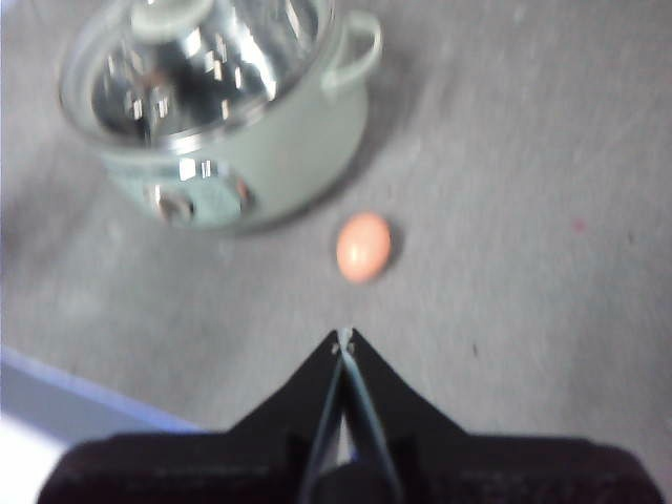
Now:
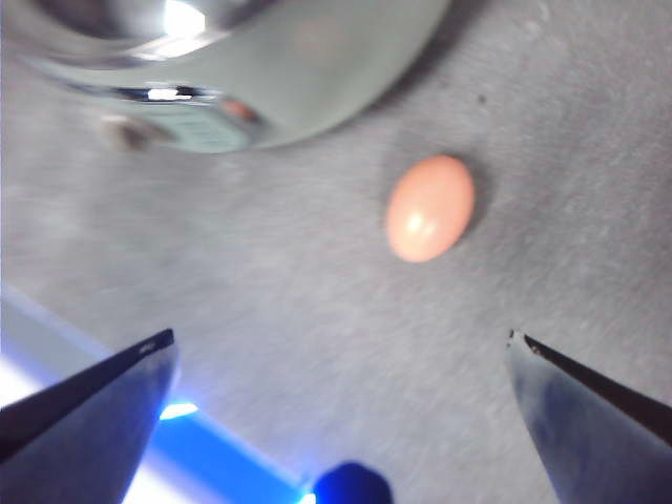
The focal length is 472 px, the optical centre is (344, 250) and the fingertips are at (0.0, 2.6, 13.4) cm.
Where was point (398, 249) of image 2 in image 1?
[346, 275]
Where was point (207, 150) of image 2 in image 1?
[213, 223]
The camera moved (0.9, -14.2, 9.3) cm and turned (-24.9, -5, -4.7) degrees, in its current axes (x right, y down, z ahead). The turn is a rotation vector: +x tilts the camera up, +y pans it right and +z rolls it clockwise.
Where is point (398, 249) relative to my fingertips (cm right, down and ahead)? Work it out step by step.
Match in image 1: (346, 275)
Lens distortion: small
Corrected for the turn = (346, 275) rotated by (24.9, 5, 4.7) degrees = (396, 62)
Shift in y = 62 − 249 = -187 px
Pixels from centre = 62 − 250 = -188 px
Depth = (focal length × move down − pixels from centre × move ahead) / shift = (472 × (-14.2) − (-188) × 9.3) / (-187) = (-6702.4 − (-1748.4)) / (-187) = -4954 / (-187) = 26.5 cm
Right of the camera = (x − centre x) × depth / focal length = (398 − 344) × 26.5 / 472 = 3.0 cm
Down from the camera = (y − centre y) × depth / focal length = (249 − 250) × 26.5 / 472 = -0.1 cm
From the fingertips = (right, down, depth) − fingertips = (3.0, -0.1, 26.5) − (0.0, 2.6, 13.4) = (3.0, -2.7, 13.1) cm
Between the fingers? no
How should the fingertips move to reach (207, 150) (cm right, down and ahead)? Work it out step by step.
Match in image 1: (213, 223)
Lens distortion: small
Corrected for the turn = (213, 223) rotated by (24.9, 5, 4.7) degrees = (254, -10)
Shift in y = -10 − 150 = -160 px
Pixels from centre = -10 − 250 = -260 px
Depth = (focal length × move down − pixels from centre × move ahead) / shift = (472 × (-14.2) − (-260) × 9.3) / (-160) = (-6702.4 − (-2418)) / (-160) = -4284.4 / (-160) = 26.8 cm
Right of the camera = (x − centre x) × depth / focal length = (207 − 344) × 26.8 / 472 = -7.8 cm
Down from the camera = (y − centre y) × depth / focal length = (150 − 250) × 26.8 / 472 = -5.7 cm
From the fingertips = (right, down, depth) − fingertips = (-7.8, -5.7, 26.8) − (0.0, 2.6, 13.4) = (-7.8, -8.3, 13.4) cm
Between the fingers? no
